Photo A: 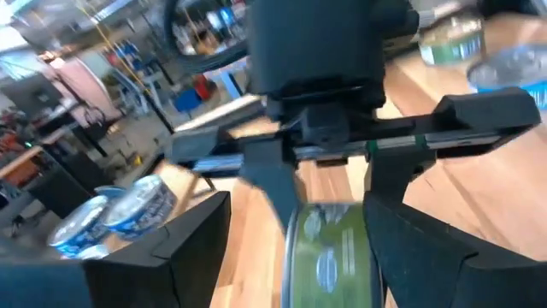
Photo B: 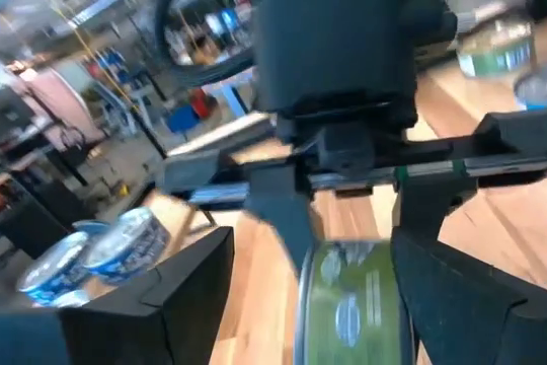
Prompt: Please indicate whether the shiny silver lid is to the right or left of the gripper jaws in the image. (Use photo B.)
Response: Left.

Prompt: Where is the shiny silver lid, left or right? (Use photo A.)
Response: Left.

